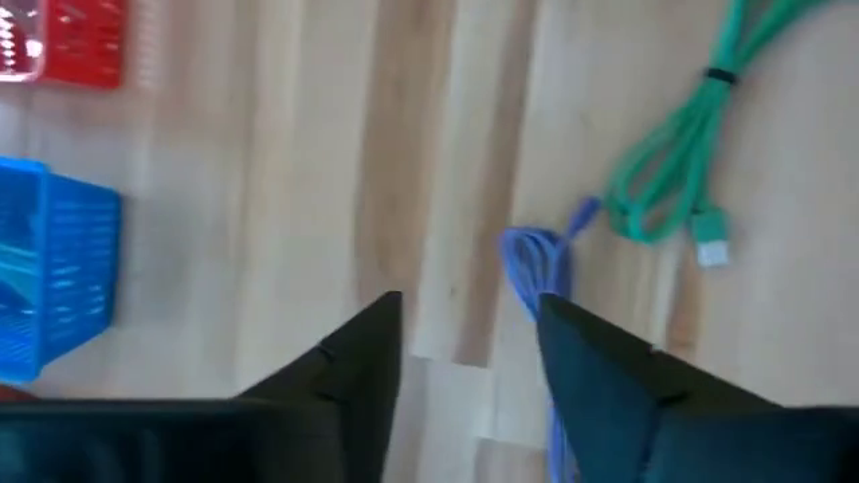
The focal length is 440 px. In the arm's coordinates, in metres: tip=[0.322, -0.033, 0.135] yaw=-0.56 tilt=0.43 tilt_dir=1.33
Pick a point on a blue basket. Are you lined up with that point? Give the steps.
Blue basket: at (61, 212)
Spot straight below the gripper: (485, 293)
Gap right in the image ~ -0.219 m
Gap up in the image ~ 0.043 m
Image right, in the arm's axes = (cos(yaw), sin(yaw)) = (cos(-0.56), sin(-0.56)) = (0.847, -0.531)
Image up, in the arm's axes = (-sin(yaw), cos(yaw)) = (0.531, 0.847)
Move = gap right * image right + gap up * image up = -0.219 * (0.847, -0.531) + 0.043 * (0.531, 0.847) = (-0.163, 0.153) m
Target = tip + move = (0.322, -0.033) + (-0.163, 0.153) = (0.159, 0.120) m
Distance to move = sqrt((-0.163)**2 + 0.153**2) = 0.224 m
Lined up (within 0.02 m)? 0.224 >= 0.02, so no
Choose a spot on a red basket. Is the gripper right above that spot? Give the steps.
Red basket: at (61, 34)
Spot straight below the gripper: (485, 293)
Gap right in the image ~ -0.213 m
Gap up in the image ~ 0.132 m
Image right, in the arm's axes = (cos(yaw), sin(yaw)) = (cos(-0.56), sin(-0.56)) = (0.847, -0.531)
Image up, in the arm's axes = (-sin(yaw), cos(yaw)) = (0.531, 0.847)
Move = gap right * image right + gap up * image up = -0.213 * (0.847, -0.531) + 0.132 * (0.531, 0.847) = (-0.110, 0.225) m
Target = tip + move = (0.322, -0.033) + (-0.110, 0.225) = (0.212, 0.192) m
Distance to move = sqrt((-0.110)**2 + 0.225**2) = 0.250 m
Lined up (within 0.02 m)? 0.250 >= 0.02, so no
